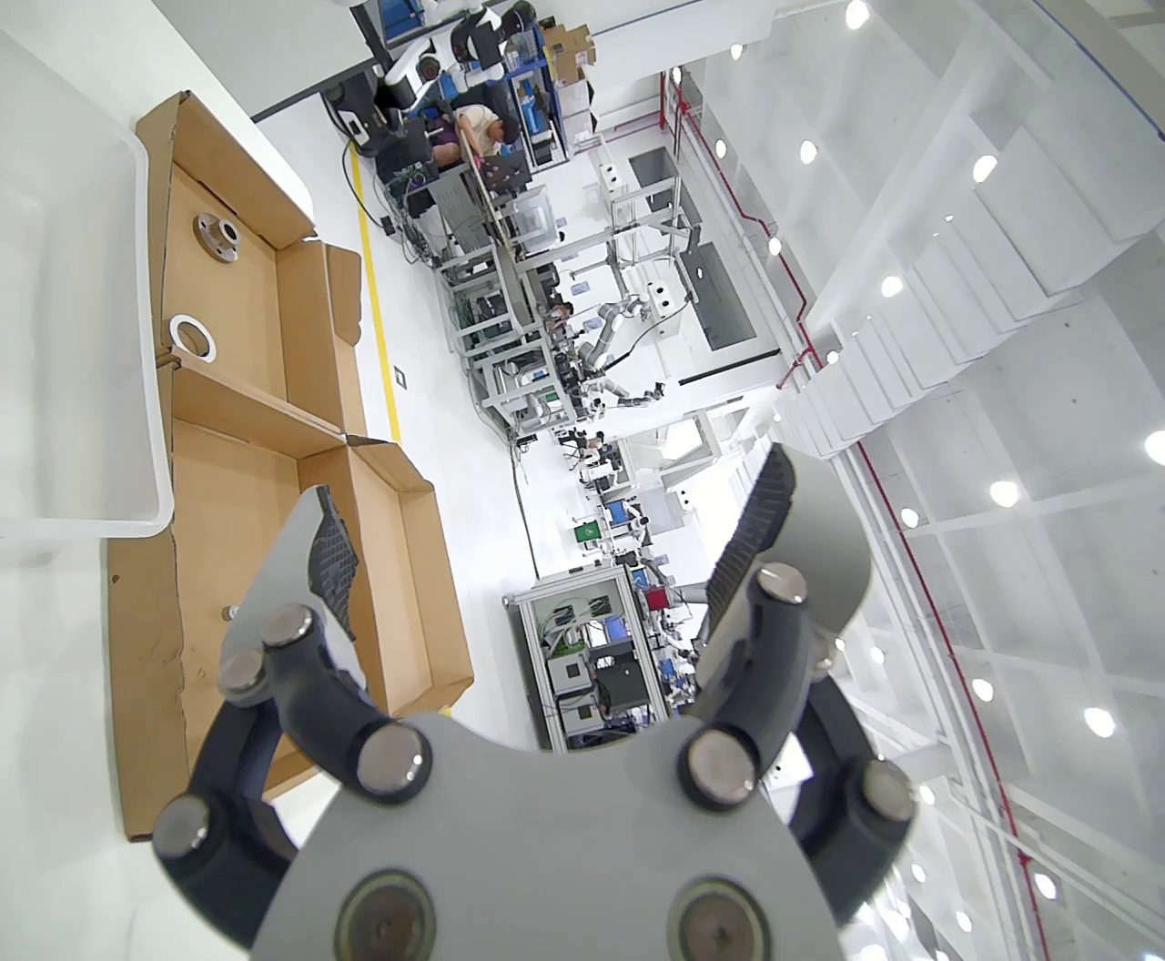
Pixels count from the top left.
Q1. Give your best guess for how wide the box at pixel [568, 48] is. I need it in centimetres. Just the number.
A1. 40.6

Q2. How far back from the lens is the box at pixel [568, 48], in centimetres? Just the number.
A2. 350.0

